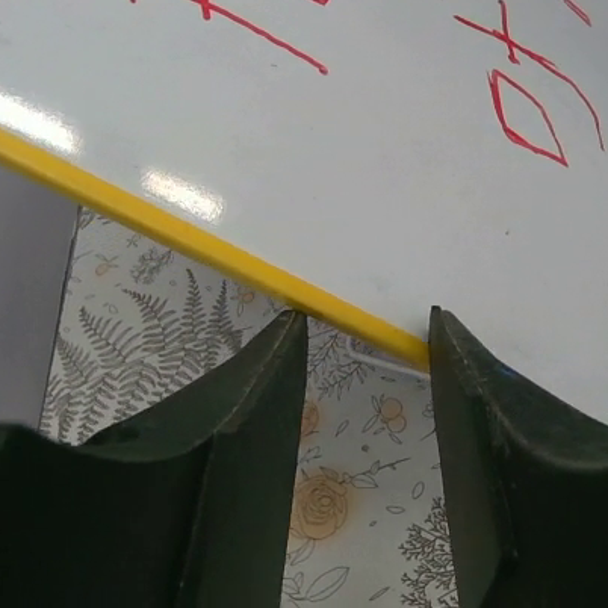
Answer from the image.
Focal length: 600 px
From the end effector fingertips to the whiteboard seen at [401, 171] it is 42mm.
